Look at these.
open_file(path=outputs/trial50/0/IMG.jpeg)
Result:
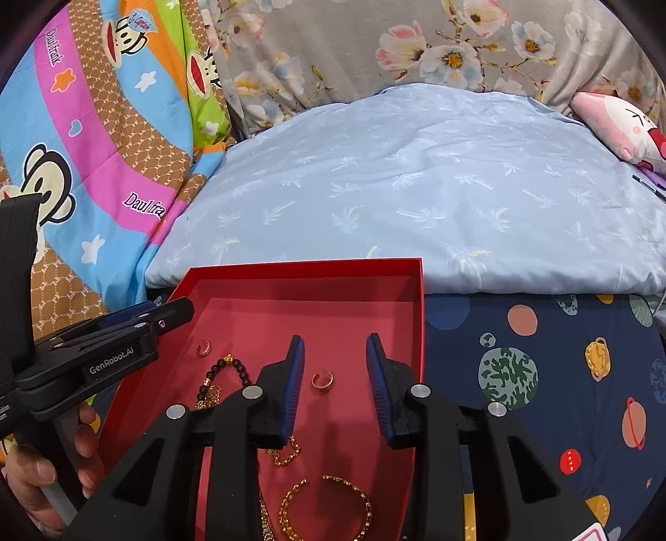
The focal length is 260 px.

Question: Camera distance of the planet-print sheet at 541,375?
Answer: Around 5 inches.

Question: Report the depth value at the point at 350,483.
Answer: Around 5 inches.

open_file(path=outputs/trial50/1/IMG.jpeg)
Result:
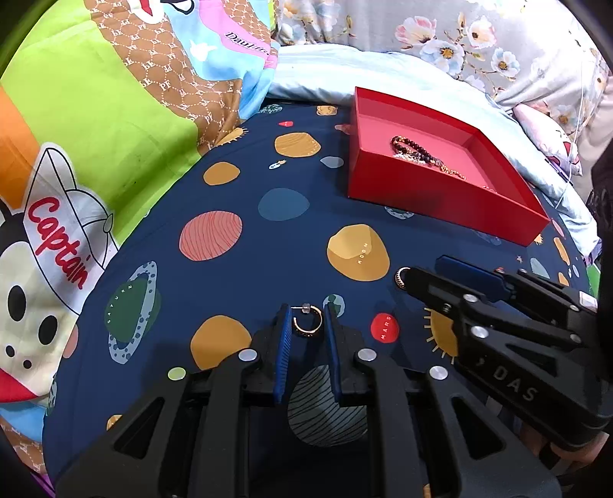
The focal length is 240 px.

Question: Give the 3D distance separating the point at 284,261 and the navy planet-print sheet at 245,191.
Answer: Around 3 inches.

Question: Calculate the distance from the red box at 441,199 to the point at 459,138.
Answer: Around 10 inches.

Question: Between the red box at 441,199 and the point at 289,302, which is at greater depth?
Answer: The red box at 441,199.

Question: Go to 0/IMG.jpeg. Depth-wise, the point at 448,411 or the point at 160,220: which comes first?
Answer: The point at 448,411.

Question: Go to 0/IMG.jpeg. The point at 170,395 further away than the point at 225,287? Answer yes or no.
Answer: No.

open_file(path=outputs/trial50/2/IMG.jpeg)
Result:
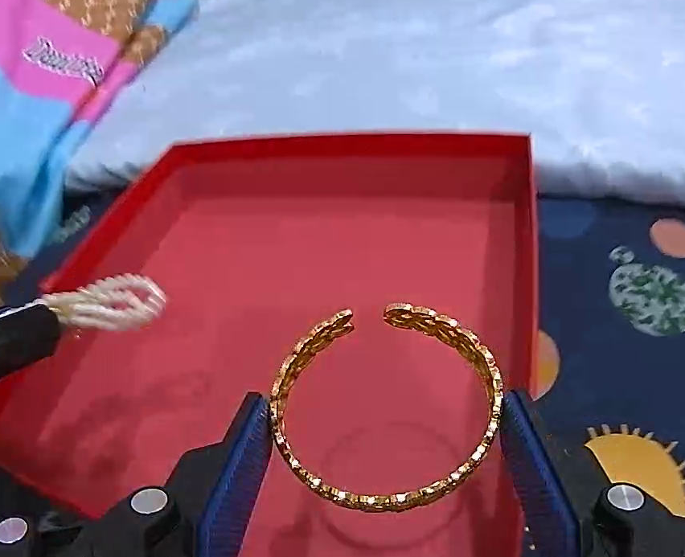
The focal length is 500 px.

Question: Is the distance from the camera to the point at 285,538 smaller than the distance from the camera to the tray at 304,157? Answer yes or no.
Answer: Yes.

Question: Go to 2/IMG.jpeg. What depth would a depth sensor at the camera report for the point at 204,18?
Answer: Around 26 inches.

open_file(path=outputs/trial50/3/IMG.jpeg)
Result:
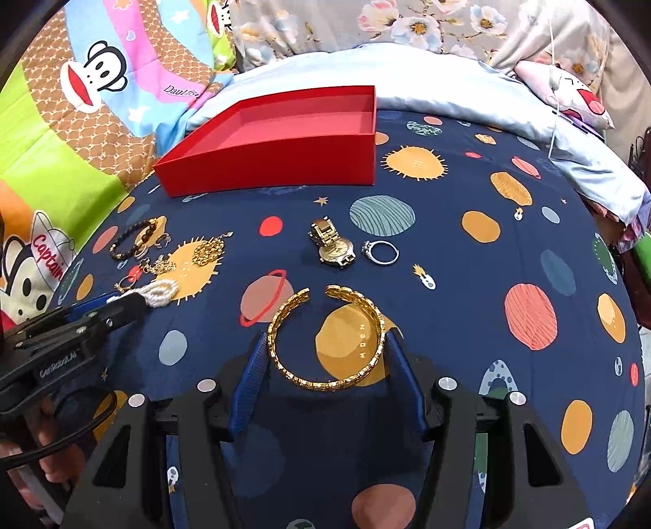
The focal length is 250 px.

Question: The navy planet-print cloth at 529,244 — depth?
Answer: Around 6 inches.

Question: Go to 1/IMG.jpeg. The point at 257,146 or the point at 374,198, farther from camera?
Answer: The point at 257,146.

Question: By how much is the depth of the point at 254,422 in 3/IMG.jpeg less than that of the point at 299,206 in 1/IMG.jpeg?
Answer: 3 inches.

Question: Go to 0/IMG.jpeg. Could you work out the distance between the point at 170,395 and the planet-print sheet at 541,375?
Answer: Around 13 inches.

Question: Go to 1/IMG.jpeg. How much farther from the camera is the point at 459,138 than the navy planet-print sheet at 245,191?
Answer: Around 5 inches.

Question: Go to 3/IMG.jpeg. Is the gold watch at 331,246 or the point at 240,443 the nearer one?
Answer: The point at 240,443.

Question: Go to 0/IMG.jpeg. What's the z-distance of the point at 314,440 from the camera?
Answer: Around 6 inches.

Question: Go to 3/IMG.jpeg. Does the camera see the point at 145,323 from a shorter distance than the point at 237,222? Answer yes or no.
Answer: Yes.

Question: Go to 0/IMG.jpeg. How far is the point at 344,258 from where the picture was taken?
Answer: Around 9 inches.

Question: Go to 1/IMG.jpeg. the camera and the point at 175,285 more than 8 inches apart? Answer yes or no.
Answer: No.

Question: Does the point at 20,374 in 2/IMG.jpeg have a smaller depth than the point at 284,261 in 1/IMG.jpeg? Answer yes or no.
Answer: No.

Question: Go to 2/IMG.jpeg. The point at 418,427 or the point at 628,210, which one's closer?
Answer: The point at 418,427.

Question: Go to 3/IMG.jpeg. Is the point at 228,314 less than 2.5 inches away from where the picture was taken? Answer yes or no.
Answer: No.

